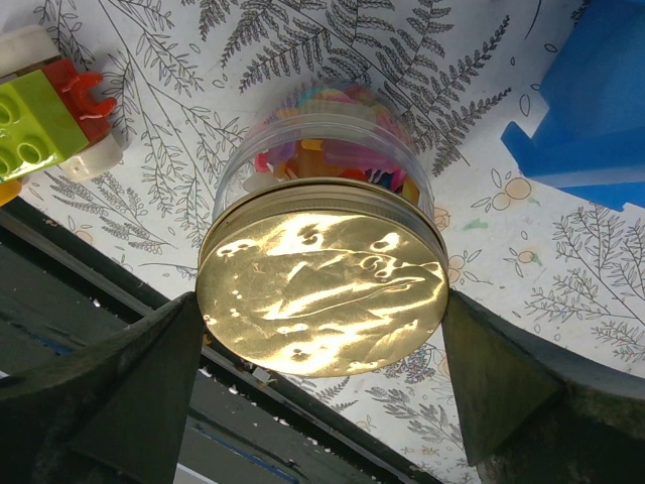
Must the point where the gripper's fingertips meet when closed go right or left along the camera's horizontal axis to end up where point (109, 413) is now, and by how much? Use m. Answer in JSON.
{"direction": "left", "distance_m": 0.041}

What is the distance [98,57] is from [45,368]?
0.159 m

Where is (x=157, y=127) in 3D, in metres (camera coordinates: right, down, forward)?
(-0.079, -0.055, 0.208)

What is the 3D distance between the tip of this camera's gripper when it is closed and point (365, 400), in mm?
195

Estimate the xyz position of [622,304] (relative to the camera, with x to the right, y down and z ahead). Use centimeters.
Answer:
(17.2, 3.6, 24.7)

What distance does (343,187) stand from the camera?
126mm

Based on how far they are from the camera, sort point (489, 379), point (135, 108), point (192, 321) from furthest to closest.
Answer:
point (135, 108), point (192, 321), point (489, 379)

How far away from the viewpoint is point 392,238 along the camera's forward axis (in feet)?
0.412

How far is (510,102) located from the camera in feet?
0.619

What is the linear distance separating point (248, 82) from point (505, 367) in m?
0.157

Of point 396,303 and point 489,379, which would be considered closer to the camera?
point 489,379

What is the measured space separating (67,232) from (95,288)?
0.147 ft

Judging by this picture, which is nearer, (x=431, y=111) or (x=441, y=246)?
(x=441, y=246)

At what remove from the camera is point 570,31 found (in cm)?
17.2

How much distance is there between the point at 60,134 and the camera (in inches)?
6.69

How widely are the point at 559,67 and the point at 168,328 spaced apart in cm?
17.2

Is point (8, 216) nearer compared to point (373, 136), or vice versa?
point (373, 136)

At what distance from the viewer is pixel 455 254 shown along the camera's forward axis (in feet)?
0.777

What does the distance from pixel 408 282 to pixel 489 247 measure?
0.384 feet

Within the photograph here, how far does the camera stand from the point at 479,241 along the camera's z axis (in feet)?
0.758

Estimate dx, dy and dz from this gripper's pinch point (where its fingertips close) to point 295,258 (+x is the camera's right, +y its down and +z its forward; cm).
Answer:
(-0.8, -1.5, -2.0)

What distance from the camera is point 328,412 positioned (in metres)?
0.335

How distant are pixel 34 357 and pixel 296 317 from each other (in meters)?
0.268

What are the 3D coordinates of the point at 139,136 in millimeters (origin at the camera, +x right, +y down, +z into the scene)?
(-89, -51, 212)

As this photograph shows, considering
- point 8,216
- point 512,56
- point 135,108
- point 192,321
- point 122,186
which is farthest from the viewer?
point 8,216

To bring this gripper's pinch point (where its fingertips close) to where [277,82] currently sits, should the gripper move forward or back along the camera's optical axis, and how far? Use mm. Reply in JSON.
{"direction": "forward", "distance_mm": 43}

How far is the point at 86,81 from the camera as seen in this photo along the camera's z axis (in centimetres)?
17.6
